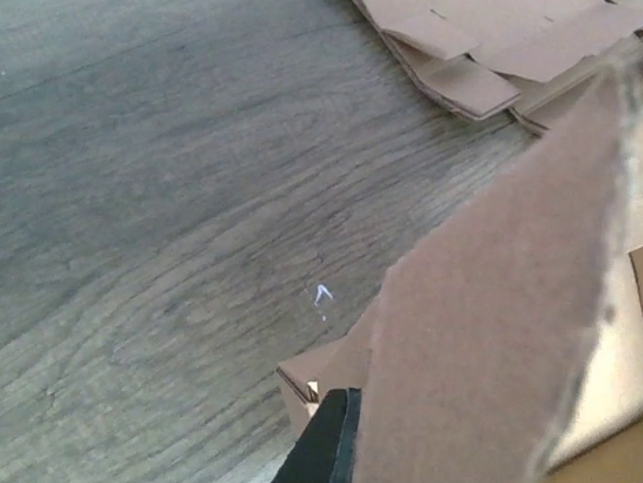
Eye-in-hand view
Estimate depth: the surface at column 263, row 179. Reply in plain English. The surface at column 263, row 179 has a depth from the camera of 36.8cm.
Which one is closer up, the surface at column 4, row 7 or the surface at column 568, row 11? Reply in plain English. Between the surface at column 4, row 7 and the surface at column 568, row 11, the one more in the foreground is the surface at column 4, row 7.
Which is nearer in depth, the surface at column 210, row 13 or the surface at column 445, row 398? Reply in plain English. Measured from the camera, the closer of the surface at column 210, row 13 and the surface at column 445, row 398 is the surface at column 445, row 398.
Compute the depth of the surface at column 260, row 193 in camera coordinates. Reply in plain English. The surface at column 260, row 193 has a depth from the camera of 36.4cm.
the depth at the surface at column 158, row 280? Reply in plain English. The surface at column 158, row 280 is at a depth of 33.3cm.
